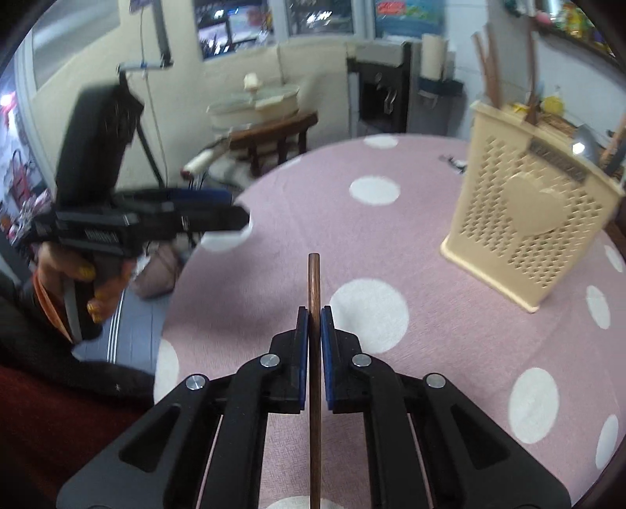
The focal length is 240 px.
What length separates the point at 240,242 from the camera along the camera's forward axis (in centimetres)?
28.2

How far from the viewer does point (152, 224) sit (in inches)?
4.83

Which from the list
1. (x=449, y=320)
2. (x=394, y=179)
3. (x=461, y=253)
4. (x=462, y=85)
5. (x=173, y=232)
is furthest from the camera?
(x=462, y=85)

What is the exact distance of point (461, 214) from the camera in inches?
7.51

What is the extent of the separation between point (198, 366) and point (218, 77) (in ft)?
3.358

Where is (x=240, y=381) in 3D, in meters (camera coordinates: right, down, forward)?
(-0.022, 0.038, 0.061)

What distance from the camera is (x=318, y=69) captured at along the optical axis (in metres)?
0.820

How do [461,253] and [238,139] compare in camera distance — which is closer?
[461,253]

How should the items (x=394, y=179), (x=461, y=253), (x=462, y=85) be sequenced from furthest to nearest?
1. (x=462, y=85)
2. (x=394, y=179)
3. (x=461, y=253)

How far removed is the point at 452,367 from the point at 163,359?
0.859 feet

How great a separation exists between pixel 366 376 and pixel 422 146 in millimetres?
496

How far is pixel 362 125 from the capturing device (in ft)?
3.194

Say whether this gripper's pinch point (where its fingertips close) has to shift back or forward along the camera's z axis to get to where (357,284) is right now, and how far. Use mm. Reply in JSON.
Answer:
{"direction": "forward", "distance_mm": 98}

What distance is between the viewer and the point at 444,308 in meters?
0.197

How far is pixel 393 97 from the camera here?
714 mm

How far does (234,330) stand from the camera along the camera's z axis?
0.204m

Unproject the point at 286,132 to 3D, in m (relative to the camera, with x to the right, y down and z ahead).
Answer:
(-0.070, -0.304, 0.553)

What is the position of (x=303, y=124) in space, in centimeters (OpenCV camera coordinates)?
(-2.7, -34.5, 58.3)

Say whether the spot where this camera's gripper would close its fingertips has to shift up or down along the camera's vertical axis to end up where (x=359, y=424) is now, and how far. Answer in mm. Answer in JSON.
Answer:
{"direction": "down", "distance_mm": 89}

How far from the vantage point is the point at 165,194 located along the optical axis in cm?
19.7

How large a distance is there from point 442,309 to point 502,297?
7.5 centimetres

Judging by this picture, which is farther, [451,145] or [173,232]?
[451,145]

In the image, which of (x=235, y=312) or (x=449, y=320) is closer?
(x=449, y=320)

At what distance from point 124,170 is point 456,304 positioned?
1.325 meters

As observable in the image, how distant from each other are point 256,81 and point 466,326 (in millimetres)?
780

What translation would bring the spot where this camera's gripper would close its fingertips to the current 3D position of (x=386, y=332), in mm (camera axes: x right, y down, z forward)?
(61, 31, 61)

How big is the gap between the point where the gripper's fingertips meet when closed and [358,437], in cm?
10.2
